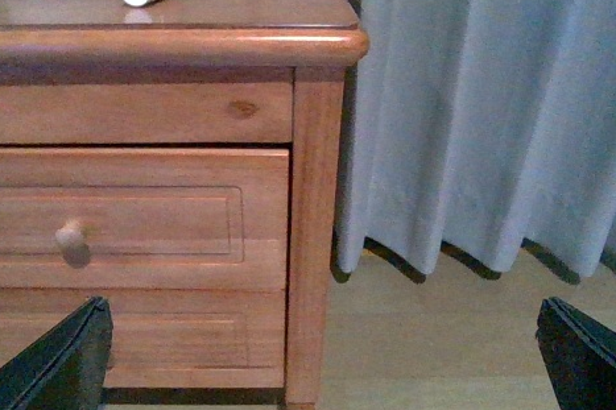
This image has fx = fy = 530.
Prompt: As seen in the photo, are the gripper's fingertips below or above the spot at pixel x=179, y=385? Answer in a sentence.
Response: In the photo, the gripper's fingertips are above the spot at pixel x=179, y=385.

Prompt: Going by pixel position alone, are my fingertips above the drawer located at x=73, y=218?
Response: No.

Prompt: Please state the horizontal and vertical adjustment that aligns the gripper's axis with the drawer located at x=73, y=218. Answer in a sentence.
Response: You'd move 18.8 cm left and 17.3 cm down.

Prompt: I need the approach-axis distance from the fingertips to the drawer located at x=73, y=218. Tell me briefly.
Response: Approx. 31.1 cm.

